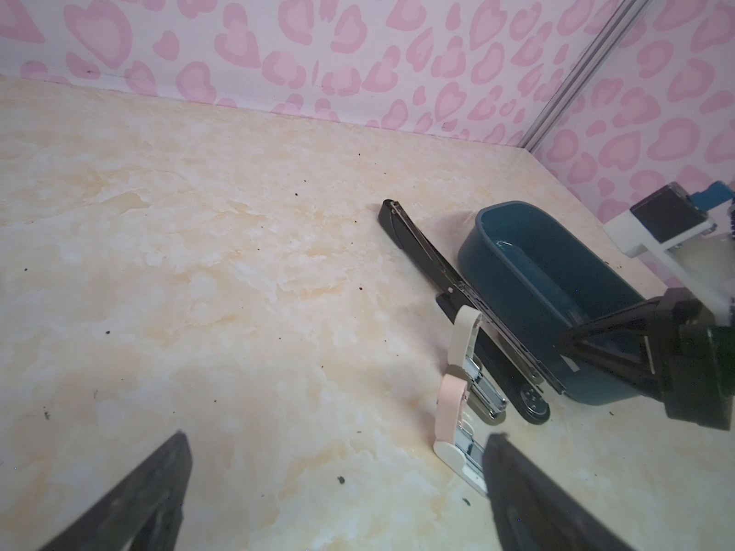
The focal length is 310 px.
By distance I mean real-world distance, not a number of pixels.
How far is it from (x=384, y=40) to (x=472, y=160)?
279mm

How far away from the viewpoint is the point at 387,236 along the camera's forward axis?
41.7 centimetres

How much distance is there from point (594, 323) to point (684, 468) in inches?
8.63

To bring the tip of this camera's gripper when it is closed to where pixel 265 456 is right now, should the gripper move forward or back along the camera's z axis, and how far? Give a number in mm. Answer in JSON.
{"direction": "forward", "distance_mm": 123}

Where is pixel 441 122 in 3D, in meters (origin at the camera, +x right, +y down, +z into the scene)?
(0.159, -0.318, 0.709)

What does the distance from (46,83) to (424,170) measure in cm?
56.2

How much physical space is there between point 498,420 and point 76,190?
1.530ft

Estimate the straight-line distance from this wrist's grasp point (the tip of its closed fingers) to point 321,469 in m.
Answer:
0.16

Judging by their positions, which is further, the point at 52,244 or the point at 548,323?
the point at 548,323

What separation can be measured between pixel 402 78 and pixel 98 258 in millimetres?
572

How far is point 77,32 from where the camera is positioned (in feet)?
1.19

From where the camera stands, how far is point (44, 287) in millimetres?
221

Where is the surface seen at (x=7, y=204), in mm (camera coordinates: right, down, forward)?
(-332, -61, 247)

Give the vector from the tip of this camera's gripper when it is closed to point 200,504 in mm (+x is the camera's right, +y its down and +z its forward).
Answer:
(-95, 87, 93)

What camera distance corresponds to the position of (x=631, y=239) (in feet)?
0.83

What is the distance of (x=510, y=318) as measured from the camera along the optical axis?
387 mm

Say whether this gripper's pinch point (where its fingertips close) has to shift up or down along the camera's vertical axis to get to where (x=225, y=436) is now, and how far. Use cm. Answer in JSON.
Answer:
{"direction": "down", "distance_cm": 5.9}

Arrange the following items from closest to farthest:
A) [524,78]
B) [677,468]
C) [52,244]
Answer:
[52,244], [677,468], [524,78]

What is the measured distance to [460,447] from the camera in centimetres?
25.7

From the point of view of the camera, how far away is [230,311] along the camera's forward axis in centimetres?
27.1

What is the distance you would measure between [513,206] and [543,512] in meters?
0.44

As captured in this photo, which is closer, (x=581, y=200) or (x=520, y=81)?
(x=520, y=81)

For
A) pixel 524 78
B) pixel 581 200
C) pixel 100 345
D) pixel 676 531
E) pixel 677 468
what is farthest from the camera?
pixel 581 200

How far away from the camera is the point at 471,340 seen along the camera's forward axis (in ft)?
0.95

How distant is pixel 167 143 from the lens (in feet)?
1.22

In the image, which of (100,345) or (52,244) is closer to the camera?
(100,345)

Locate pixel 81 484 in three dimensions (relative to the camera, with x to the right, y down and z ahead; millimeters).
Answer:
(-174, 119, 168)
